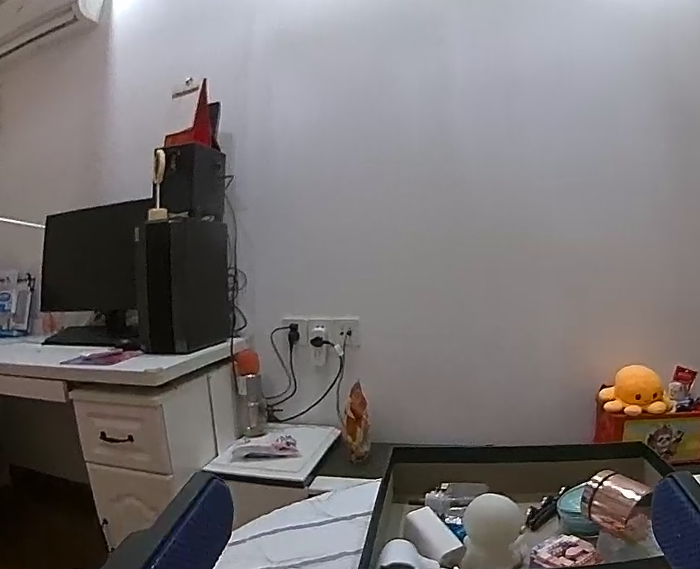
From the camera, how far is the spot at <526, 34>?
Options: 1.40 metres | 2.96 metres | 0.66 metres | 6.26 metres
1.40 metres
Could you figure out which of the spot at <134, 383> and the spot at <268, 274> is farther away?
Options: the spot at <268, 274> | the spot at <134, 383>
the spot at <268, 274>
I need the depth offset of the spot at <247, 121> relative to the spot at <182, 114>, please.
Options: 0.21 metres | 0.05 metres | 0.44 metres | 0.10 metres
0.21 metres
